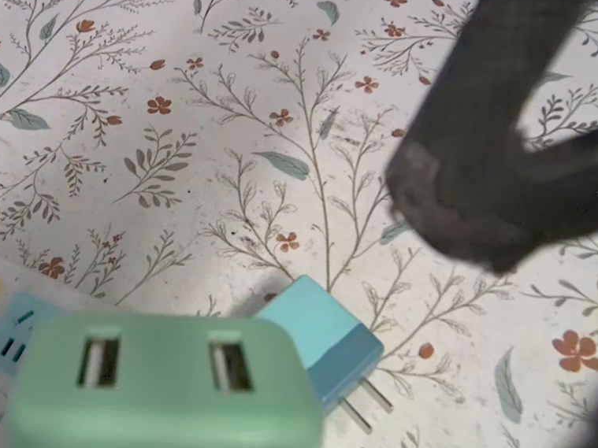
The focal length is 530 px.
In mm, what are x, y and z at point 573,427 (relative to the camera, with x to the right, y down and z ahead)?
(107, 78, 263)

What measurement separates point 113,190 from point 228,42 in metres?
0.14

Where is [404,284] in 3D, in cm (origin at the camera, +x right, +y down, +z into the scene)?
(4.7, 2.7, 28.8)

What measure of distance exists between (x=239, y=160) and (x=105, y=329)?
24.8 centimetres

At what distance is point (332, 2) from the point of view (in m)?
0.41

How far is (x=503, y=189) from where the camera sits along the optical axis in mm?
75

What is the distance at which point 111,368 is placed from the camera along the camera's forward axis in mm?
69

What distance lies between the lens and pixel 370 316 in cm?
27.6

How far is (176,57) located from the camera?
364mm

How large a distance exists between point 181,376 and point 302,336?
169 mm

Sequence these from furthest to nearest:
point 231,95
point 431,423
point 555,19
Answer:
1. point 231,95
2. point 431,423
3. point 555,19

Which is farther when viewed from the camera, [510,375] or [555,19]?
[510,375]

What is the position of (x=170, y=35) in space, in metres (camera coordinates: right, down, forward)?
(-0.095, -0.130, 0.376)

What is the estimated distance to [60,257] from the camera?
0.27 meters

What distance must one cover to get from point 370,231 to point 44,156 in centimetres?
19.6

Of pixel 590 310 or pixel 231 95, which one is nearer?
pixel 590 310

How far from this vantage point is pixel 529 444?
0.26m

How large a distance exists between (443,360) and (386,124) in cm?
13.9

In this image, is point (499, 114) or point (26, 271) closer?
point (499, 114)

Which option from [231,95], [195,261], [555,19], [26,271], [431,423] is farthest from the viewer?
[231,95]

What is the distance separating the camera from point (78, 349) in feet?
0.23

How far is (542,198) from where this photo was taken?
7.6 centimetres
